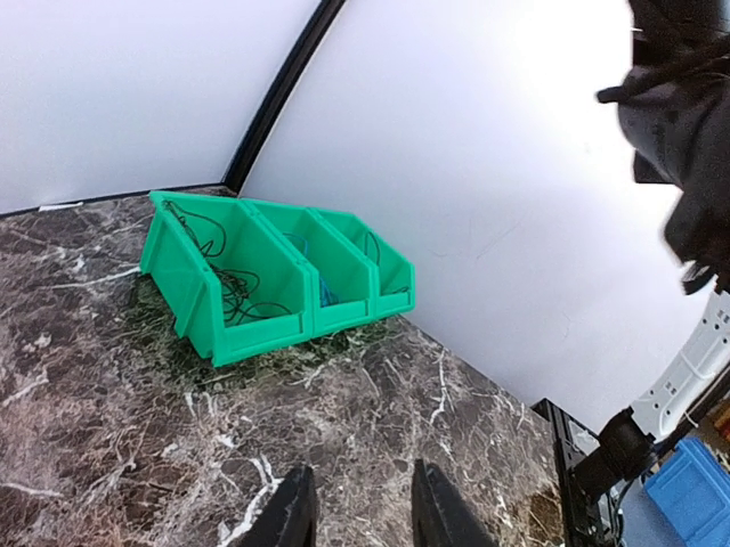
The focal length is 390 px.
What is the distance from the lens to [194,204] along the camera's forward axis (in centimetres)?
38.4

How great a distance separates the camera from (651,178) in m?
0.148

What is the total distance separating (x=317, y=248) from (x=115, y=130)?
314 millimetres

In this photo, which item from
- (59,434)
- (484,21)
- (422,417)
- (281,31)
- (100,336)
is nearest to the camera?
(59,434)

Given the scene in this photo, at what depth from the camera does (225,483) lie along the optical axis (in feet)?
0.775

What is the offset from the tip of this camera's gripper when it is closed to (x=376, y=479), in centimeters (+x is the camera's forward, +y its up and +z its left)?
(22.0, -12.5, -1.6)

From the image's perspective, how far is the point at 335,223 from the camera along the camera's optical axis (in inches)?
23.81

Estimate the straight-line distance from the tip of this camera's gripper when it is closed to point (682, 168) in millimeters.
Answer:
149

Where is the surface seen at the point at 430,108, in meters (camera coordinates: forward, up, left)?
(0.591, 0.271, -0.122)

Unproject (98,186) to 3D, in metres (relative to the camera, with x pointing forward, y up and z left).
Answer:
(0.437, 0.119, 0.344)

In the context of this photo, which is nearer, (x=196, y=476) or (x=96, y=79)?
(x=196, y=476)

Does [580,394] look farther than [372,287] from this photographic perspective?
Yes

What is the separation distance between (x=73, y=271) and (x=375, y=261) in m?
0.429

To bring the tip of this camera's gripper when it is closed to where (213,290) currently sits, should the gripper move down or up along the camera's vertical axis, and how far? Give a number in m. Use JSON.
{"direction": "up", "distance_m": 0.043}

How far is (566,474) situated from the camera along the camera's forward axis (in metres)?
0.450

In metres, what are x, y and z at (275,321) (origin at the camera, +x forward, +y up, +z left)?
(0.348, -0.042, 0.073)

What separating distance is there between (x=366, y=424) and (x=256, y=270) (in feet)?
0.655

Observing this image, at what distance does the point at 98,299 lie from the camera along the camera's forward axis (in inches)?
11.81

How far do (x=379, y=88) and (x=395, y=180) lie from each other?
0.162 metres

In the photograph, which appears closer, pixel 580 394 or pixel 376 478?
pixel 376 478

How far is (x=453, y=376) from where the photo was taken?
21.22 inches

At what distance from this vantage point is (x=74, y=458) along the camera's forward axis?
183mm

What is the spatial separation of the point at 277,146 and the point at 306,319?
43.0cm

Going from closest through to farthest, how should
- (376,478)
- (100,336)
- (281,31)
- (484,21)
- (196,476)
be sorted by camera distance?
1. (196,476)
2. (100,336)
3. (376,478)
4. (484,21)
5. (281,31)

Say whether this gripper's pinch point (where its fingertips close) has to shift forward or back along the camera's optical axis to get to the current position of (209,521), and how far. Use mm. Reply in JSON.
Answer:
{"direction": "forward", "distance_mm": 113}

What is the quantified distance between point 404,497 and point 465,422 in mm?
177

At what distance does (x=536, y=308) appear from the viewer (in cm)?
62.0
